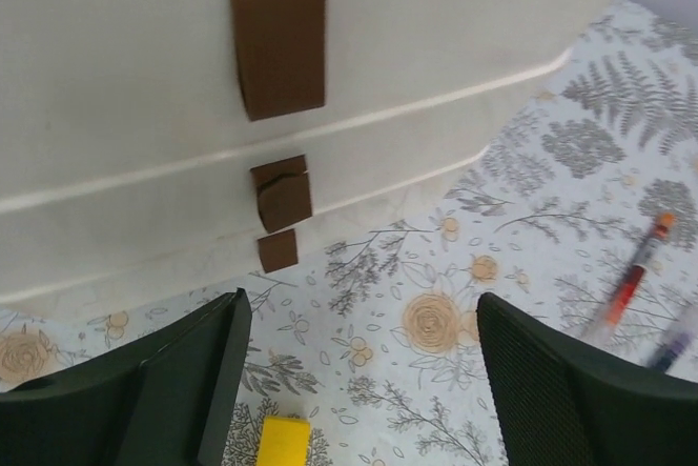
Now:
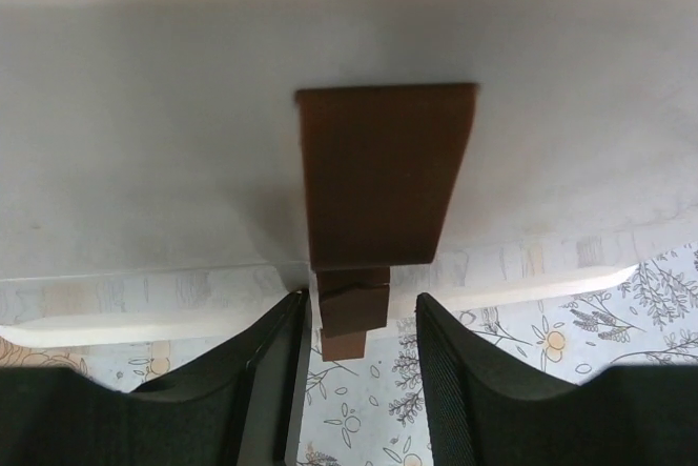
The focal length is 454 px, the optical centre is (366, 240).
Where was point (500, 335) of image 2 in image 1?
[406, 229]
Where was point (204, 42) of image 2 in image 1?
out of view
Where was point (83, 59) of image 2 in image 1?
out of view
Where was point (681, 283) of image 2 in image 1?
[536, 162]
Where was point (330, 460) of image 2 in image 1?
[290, 358]
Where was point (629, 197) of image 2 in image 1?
[445, 57]
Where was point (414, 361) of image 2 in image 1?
[341, 265]
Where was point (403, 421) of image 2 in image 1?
[343, 314]
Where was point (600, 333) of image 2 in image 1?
[483, 212]
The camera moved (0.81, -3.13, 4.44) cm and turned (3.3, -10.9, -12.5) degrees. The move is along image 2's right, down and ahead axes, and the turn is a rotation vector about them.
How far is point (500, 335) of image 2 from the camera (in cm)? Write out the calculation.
In image 1: (406, 229)
Lens distortion: small
Without the rotation = (406, 229) rotated by (-3.3, 10.9, 12.5) degrees = (494, 274)
Parallax in y = 274 - 335 = -61 px
Pixels from centre = 274 - 240 = 34 px
Depth = (focal length * move down - pixels from centre * move ahead) / parallax = (454 * (-3.13) - 34 * 4.44) / (-61) = (-1421.02 - 150.96) / (-61) = -1571.98 / (-61) = 25.8 cm
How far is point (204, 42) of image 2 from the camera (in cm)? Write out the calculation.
In image 1: out of view, so can't triangulate
Depth by eye ≈ 4.5 cm
